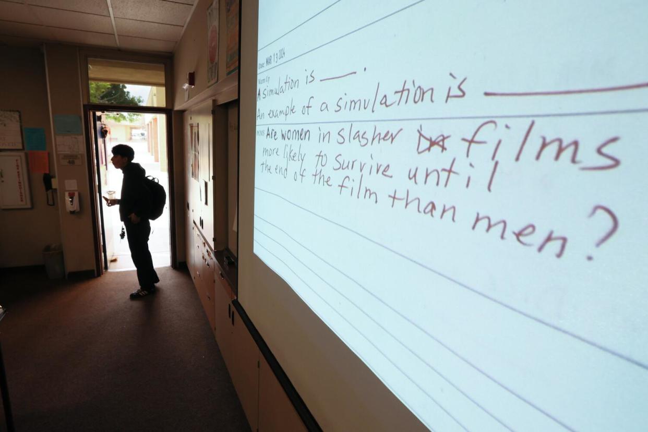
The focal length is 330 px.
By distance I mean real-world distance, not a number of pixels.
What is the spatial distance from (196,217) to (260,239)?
233cm

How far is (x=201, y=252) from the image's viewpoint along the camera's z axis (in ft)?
10.3

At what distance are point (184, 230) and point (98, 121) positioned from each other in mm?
1647

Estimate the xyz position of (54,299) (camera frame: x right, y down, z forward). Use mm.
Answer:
(-2807, 865, 3451)

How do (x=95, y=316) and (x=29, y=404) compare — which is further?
(x=95, y=316)

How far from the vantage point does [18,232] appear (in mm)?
4055

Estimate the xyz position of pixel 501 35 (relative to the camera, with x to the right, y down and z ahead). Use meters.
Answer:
(0.22, -0.22, 0.41)

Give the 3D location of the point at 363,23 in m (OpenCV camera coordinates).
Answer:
(0.08, -0.38, 0.65)

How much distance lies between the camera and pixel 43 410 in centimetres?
203

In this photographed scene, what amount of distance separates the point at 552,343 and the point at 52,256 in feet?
16.3

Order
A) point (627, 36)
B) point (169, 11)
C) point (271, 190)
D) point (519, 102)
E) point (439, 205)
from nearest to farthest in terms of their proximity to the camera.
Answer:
point (627, 36)
point (519, 102)
point (439, 205)
point (271, 190)
point (169, 11)

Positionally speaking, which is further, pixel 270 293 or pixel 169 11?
pixel 169 11

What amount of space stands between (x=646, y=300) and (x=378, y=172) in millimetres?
412

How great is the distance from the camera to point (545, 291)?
38 cm

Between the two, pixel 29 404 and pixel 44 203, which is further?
pixel 44 203

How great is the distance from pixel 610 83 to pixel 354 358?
64 centimetres

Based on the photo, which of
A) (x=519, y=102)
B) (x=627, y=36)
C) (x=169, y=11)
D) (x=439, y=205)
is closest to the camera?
(x=627, y=36)

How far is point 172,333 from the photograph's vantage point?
292cm

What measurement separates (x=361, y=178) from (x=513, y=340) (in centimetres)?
38

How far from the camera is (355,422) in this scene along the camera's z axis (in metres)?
0.74

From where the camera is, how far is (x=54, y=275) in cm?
395

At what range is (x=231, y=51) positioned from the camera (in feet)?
6.24

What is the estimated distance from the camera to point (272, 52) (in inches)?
42.7
